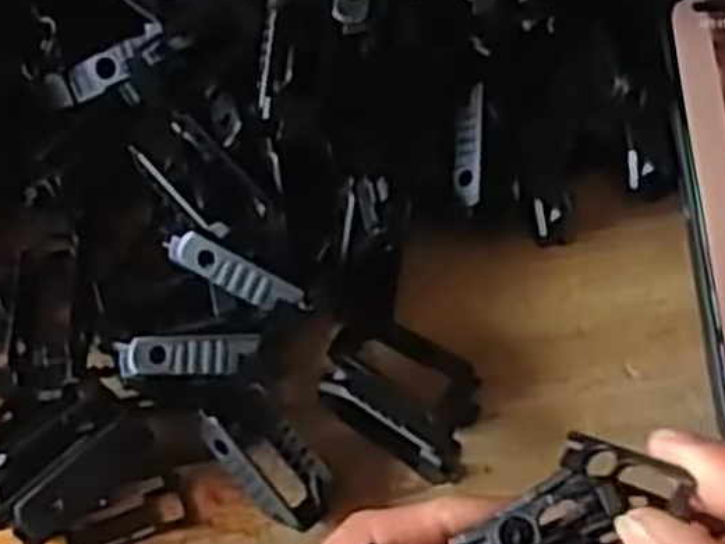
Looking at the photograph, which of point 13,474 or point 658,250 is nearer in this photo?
point 13,474

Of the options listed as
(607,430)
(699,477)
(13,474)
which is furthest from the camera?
(607,430)

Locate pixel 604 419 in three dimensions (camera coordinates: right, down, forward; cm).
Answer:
(7.8, 4.7, 34.8)

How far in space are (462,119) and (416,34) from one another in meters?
0.032

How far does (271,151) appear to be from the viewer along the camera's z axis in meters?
0.330

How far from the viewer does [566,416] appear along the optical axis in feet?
1.142

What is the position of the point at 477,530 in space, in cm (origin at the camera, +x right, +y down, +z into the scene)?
(2.9, 6.5, 26.8)

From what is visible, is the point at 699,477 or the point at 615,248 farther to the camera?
the point at 615,248

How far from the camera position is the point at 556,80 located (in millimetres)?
374

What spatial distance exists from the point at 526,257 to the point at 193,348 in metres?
0.125

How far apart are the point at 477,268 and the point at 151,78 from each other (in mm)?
128

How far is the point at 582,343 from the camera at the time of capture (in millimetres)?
359

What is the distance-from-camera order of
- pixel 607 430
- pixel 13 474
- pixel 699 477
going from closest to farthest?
pixel 699 477
pixel 13 474
pixel 607 430

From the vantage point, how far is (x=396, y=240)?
335 mm

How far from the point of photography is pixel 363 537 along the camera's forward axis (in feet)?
0.880

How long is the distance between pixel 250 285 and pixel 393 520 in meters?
0.086

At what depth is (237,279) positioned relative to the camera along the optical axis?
31.8 centimetres

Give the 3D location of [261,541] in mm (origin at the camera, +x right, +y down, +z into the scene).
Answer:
(-31, 81, 320)

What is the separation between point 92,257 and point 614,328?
177 millimetres

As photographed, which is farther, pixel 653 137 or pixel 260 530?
pixel 653 137

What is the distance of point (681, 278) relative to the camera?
0.371 meters

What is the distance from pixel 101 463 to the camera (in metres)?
0.321

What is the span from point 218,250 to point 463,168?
0.089 meters
